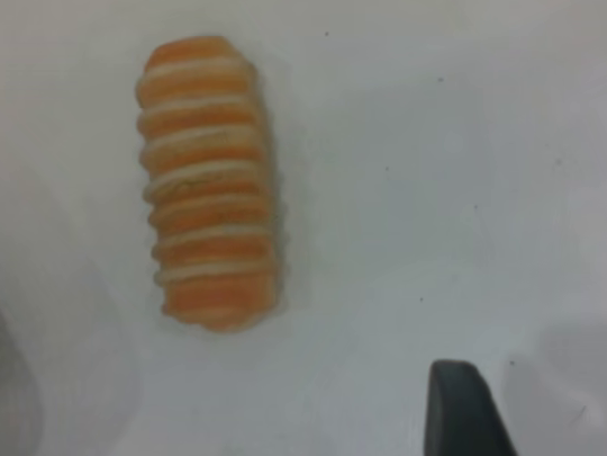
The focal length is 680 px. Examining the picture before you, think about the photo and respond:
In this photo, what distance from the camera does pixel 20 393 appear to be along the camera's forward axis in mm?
359

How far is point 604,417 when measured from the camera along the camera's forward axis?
28.5 cm

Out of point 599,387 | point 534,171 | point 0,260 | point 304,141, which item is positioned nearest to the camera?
point 599,387

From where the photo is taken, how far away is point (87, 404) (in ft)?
1.14

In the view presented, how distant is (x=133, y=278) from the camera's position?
1.170ft

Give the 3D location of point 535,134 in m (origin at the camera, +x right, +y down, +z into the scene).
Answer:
(0.106, -0.043, 0.319)

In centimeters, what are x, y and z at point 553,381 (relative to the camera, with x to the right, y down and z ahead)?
(10.6, 6.5, 29.3)

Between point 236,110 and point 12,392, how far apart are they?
19.1cm

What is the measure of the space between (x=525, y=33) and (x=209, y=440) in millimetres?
245

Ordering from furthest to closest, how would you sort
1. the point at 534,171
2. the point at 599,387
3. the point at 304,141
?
the point at 304,141, the point at 534,171, the point at 599,387

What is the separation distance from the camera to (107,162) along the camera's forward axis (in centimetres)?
37.6

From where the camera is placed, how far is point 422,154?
0.33m

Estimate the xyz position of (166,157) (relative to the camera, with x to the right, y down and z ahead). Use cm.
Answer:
(-6.4, -3.3, 32.2)

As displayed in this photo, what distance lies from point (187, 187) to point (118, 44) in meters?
0.13

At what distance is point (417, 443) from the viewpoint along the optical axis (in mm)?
301

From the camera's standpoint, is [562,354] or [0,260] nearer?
[562,354]

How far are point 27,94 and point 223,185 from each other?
0.538ft

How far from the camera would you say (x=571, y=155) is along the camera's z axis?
0.31 meters

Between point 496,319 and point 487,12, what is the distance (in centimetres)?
14.8

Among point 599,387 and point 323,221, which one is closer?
point 599,387

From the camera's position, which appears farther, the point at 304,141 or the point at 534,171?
the point at 304,141

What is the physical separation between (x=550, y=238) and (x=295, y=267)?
11.7 cm

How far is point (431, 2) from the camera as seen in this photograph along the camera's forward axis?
1.138 feet
